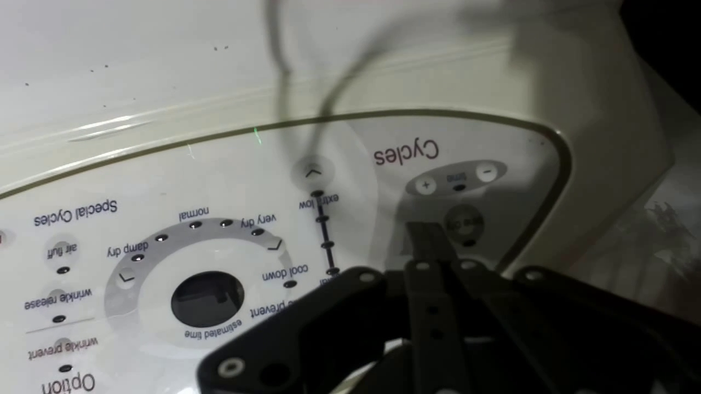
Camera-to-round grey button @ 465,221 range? 19.5 cm.
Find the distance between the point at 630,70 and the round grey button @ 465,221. 11.2 cm.
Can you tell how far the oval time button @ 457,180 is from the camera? 19.7 cm.
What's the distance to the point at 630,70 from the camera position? 19.9 cm.
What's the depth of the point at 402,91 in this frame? 20.4 cm.
